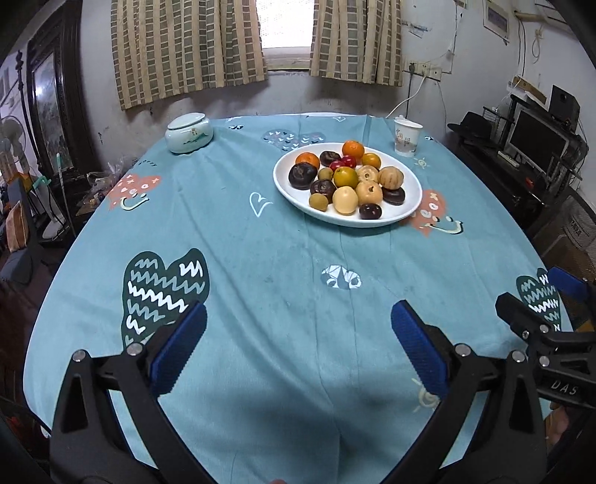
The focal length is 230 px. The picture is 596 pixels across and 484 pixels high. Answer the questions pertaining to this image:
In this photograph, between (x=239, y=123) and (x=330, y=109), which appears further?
(x=330, y=109)

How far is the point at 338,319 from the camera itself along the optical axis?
0.225m

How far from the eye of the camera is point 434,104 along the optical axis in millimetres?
1015

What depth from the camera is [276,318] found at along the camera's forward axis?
22.7cm

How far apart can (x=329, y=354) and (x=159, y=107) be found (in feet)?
4.665

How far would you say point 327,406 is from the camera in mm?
159

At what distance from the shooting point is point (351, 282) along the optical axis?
25.9cm

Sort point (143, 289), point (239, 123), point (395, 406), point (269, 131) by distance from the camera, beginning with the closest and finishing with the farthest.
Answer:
point (395, 406) → point (143, 289) → point (269, 131) → point (239, 123)

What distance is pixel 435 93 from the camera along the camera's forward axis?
3.168ft

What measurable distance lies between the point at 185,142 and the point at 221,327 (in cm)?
48.4

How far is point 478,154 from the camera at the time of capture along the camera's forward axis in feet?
2.949

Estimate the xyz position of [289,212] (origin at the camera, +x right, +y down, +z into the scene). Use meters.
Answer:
(-0.012, -0.035, 0.340)

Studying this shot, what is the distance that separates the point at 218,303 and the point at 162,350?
178 mm

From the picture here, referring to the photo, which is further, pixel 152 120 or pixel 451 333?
pixel 152 120

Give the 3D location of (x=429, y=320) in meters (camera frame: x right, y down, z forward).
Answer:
(0.149, 0.095, 0.215)

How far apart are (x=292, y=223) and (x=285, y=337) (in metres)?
0.163

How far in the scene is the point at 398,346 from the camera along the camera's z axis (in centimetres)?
19.9

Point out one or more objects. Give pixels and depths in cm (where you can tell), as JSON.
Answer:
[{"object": "paper cup", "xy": [407, 137], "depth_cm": 46.0}, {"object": "white oval plate", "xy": [395, 212]}, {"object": "lidded ceramic jar", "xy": [189, 132], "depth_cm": 48.8}]
